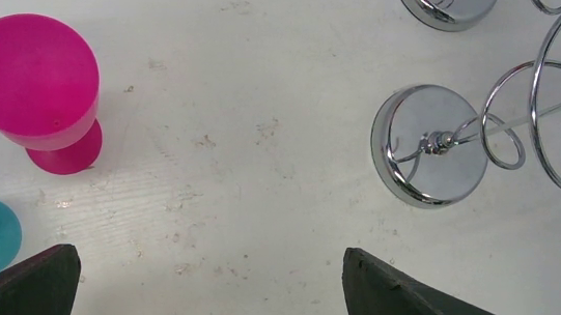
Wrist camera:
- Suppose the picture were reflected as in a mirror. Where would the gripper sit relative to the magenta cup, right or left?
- Left
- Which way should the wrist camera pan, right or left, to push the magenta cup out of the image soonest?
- Right
